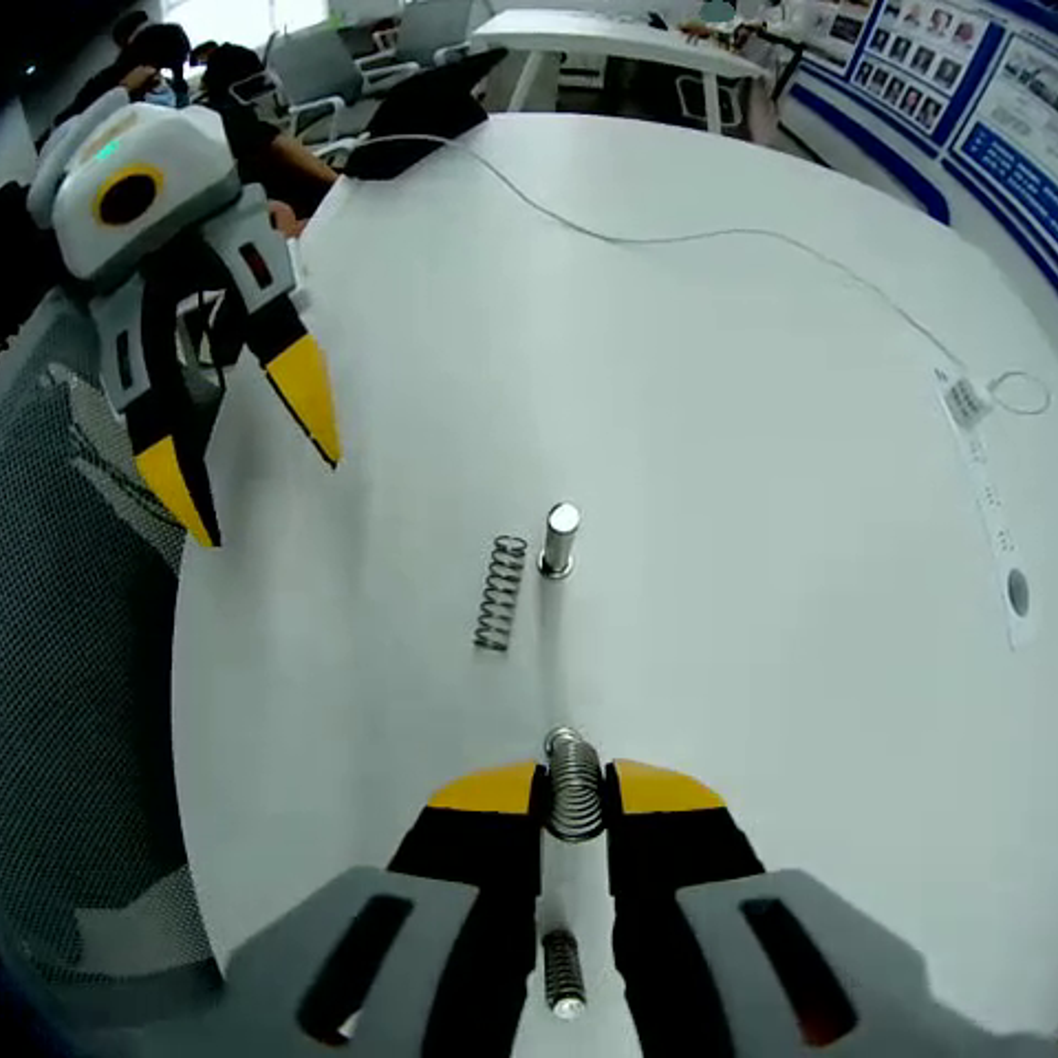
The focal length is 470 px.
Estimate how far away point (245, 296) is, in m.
0.123
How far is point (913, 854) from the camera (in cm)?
18.2
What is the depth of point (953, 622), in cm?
23.7
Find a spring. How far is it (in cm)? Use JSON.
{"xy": [508, 552], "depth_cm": 21.9}
